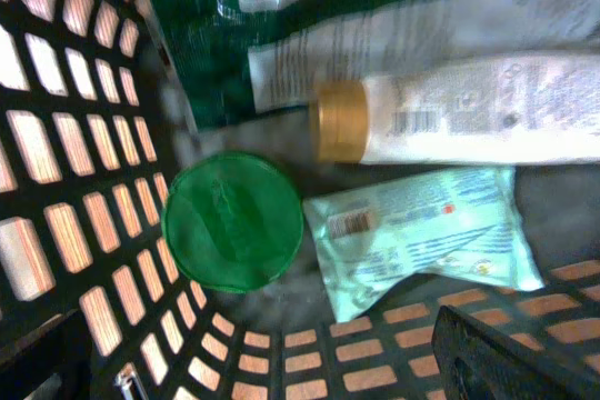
If the camera photo were rotated 180 degrees, which side of the white Pantene tube would the pale green packet near column 430, row 222 appear on: left or right?
Answer: right
If the next step is grabbing the white Pantene tube, which way, right or left in the camera image, should the gripper head?
Answer: right
Suppose the picture is rotated 360 degrees. Which side of the gripper would the pale green packet near column 430, row 222 then be on, left or right?
Answer: right
